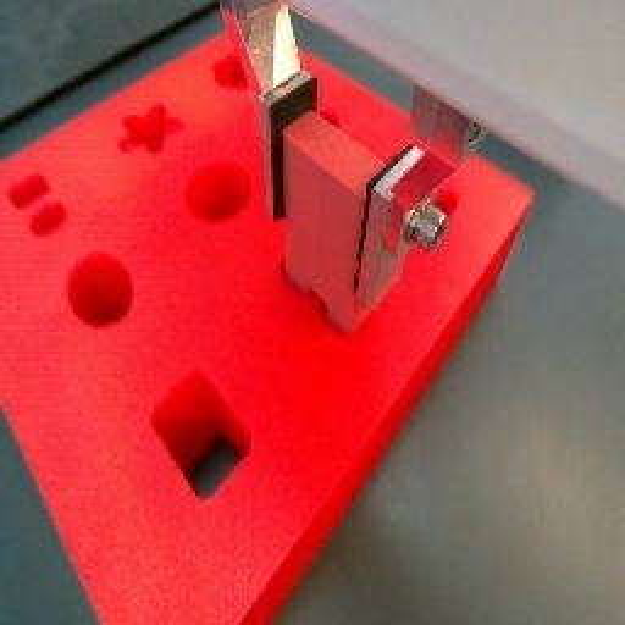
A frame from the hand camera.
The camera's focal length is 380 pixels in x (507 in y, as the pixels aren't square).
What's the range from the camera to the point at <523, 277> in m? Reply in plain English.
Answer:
The estimated depth of the point at <523, 277> from the camera is 0.233 m.
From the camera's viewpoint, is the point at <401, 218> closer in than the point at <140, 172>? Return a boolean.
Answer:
True
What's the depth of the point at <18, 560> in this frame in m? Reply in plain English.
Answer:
The distance from the camera to the point at <18, 560> is 0.166 m.
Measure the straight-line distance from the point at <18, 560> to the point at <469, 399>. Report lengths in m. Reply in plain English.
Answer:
Measured in 3D, the distance from the point at <18, 560> to the point at <469, 399> is 0.217 m.
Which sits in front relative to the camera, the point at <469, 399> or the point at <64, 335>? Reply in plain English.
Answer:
From the camera's viewpoint, the closer of the point at <469, 399> and the point at <64, 335> is the point at <64, 335>.
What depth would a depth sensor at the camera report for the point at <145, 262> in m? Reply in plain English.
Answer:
The camera is separated from the point at <145, 262> by 0.177 m.
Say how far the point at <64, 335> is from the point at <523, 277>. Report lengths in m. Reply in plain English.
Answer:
Straight-line distance, the point at <64, 335> to the point at <523, 277>: 0.247 m.
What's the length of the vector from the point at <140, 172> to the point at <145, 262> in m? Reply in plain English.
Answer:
Measured in 3D, the distance from the point at <140, 172> to the point at <145, 262> is 0.053 m.
